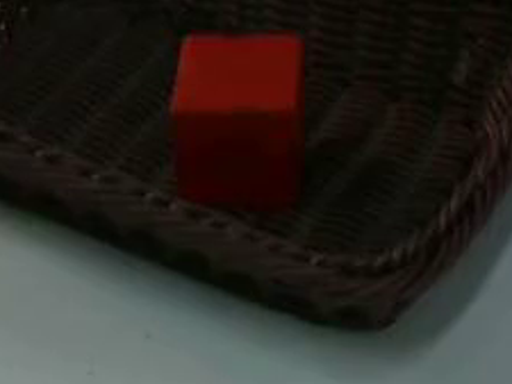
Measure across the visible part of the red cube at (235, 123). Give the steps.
Real span ~ 5.1 cm
Endpoints: (171, 123), (303, 123)
Span in pixels = 303 - 171 = 132 px
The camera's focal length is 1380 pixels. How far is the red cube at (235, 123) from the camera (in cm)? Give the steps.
Depth = focal length * real span / span in pixels = 1380 * 5.1 / 132 = 53.3 cm
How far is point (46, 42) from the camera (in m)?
0.649
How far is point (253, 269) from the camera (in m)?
0.492
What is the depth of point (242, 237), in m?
0.486
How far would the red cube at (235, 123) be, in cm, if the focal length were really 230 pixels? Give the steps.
Depth = focal length * real span / span in pixels = 230 * 5.1 / 132 = 8.9 cm
